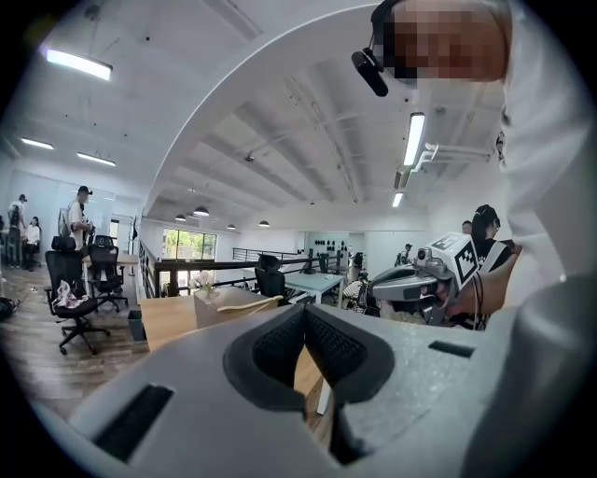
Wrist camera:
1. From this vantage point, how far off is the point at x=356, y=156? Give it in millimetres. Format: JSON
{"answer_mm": 2998}
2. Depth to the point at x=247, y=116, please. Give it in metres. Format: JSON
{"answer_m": 2.071}
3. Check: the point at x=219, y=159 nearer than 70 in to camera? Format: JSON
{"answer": false}
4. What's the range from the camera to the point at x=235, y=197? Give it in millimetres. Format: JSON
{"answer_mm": 5968}
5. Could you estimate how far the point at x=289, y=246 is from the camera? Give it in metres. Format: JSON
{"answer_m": 5.982}
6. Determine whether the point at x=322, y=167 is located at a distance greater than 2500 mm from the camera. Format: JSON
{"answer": true}
